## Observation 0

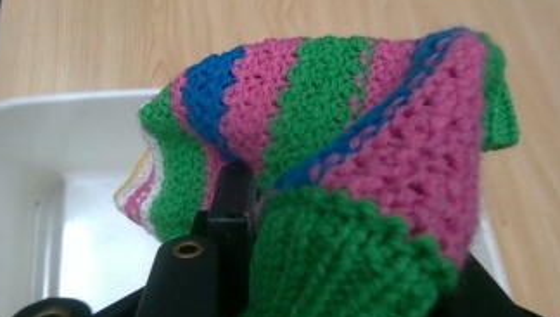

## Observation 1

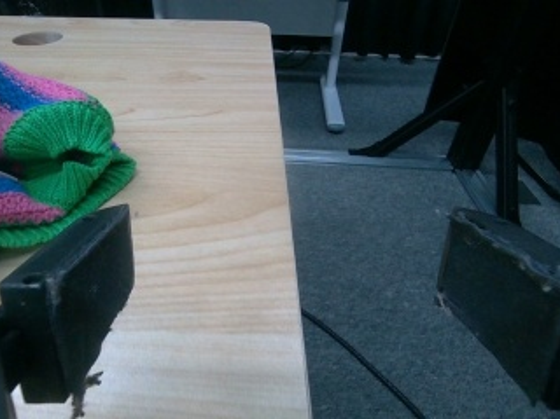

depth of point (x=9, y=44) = 0.363 m.
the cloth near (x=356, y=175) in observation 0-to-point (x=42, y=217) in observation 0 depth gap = 0.171 m.
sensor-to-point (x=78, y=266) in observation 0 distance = 0.236 m.
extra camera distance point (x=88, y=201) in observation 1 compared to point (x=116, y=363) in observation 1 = 0.057 m.
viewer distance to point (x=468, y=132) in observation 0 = 0.071 m.
